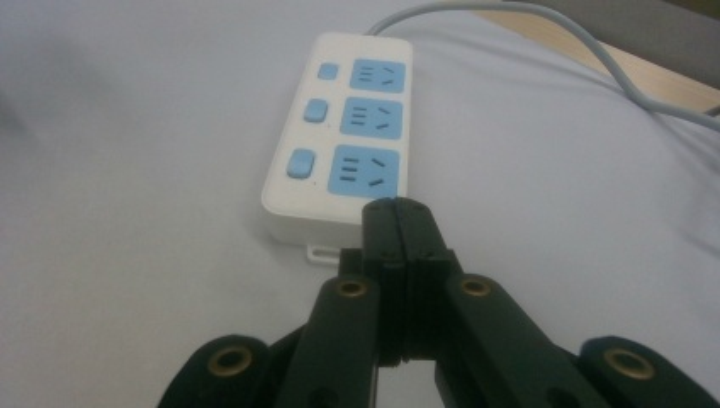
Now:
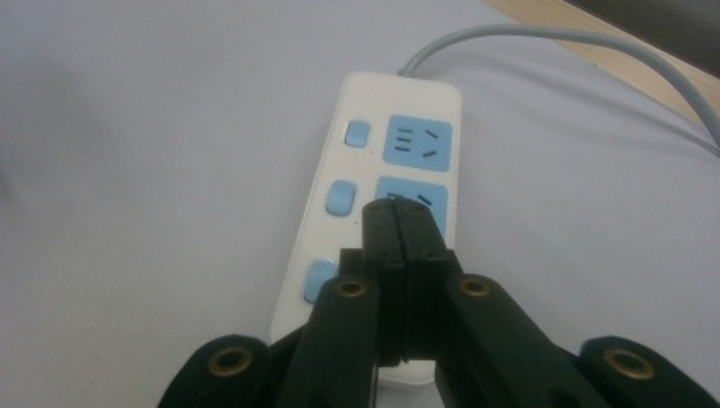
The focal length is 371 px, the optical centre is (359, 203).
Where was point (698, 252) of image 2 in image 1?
[609, 158]
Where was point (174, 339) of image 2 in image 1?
[174, 229]
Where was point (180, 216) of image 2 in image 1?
[178, 144]
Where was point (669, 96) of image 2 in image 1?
[584, 56]
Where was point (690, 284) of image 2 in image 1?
[603, 179]
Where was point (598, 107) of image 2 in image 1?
[527, 65]
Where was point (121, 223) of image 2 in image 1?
[126, 150]
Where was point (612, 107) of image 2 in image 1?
[538, 65]
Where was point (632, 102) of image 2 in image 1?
[554, 61]
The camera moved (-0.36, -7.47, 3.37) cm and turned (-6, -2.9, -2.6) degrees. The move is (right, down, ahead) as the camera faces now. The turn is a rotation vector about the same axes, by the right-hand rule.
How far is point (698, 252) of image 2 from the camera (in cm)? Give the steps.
Match in image 1: (609, 158)
Lens distortion: small
With the camera's turn undone = (609, 158) rotated by (6, 2.9, 2.6) degrees = (645, 128)
Disparity in y = 128 - 252 = -124 px
Pixels from centre = 128 - 203 = -75 px
Depth = (focal length · move down - pixels from centre · move ahead) / disparity = (371 · (-7.47) - (-75) · 3.37) / (-124) = (-2771.37 - (-252.75)) / (-124) = -2518.62 / (-124) = 20.3 cm
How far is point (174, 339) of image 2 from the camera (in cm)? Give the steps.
Match in image 1: (174, 229)
Lens distortion: small
With the camera's turn undone = (174, 229) rotated by (6, 2.9, 2.6) degrees = (197, 182)
Disparity in y = 182 - 339 = -157 px
Pixels from centre = 182 - 203 = -21 px
Depth = (focal length · move down - pixels from centre · move ahead) / disparity = (371 · (-7.47) - (-21) · 3.37) / (-157) = (-2771.37 - (-70.77)) / (-157) = -2700.6 / (-157) = 17.2 cm
